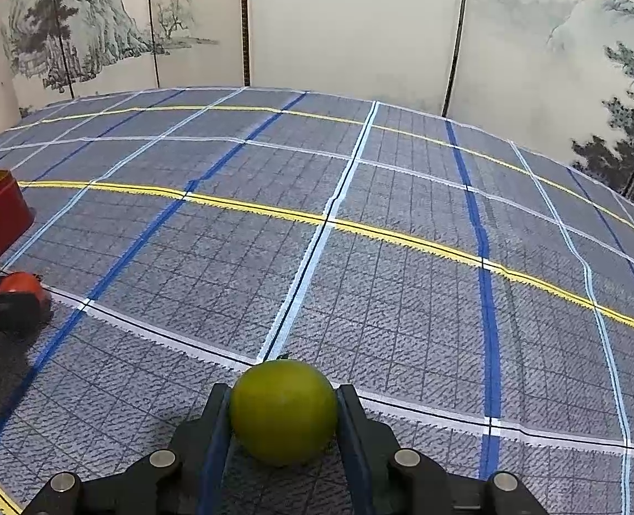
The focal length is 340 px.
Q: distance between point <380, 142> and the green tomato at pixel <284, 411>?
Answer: 30.2 centimetres
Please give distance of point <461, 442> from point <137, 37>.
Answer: 137.1 centimetres
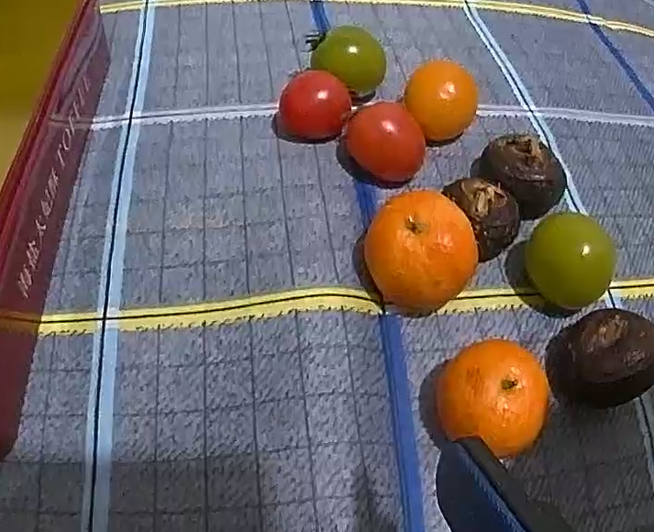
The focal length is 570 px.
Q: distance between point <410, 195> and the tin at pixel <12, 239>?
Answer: 13.5 centimetres
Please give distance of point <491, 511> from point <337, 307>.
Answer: 11.8 centimetres
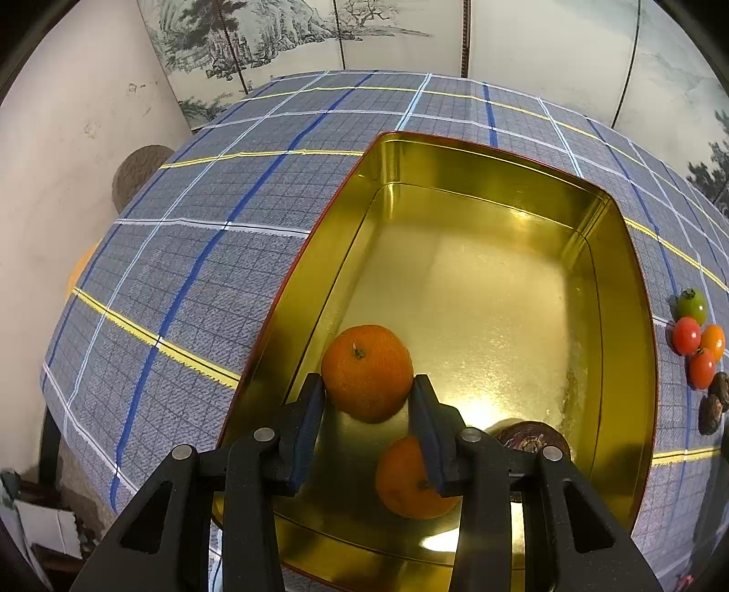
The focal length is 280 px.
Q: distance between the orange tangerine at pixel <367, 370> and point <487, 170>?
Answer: 15.7 centimetres
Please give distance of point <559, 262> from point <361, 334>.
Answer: 15.0 centimetres
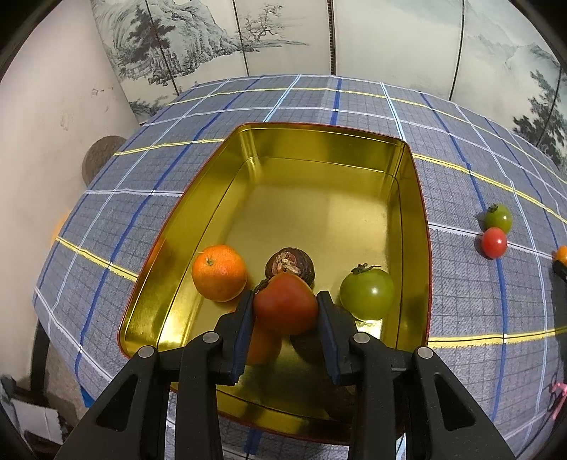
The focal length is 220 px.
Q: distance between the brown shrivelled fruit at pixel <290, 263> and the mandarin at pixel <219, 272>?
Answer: 4.8 centimetres
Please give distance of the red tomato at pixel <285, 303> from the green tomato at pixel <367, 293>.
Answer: 5.1 centimetres
